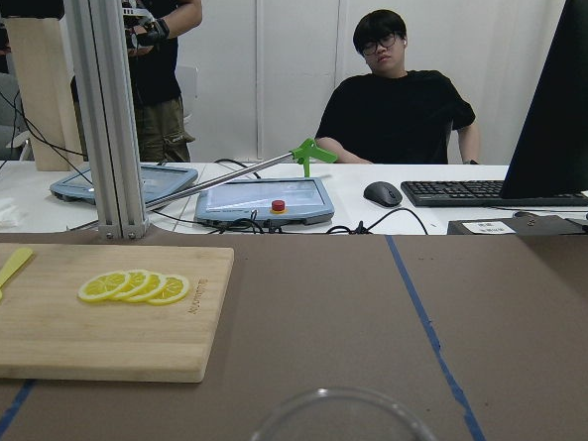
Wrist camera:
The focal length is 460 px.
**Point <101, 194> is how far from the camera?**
Around 64.8cm

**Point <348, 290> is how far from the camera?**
Around 57.6cm

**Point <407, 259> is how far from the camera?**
Around 65.1cm

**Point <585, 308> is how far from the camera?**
Around 54.9cm

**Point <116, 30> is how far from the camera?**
Around 56.4cm

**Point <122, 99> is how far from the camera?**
Around 59.7cm

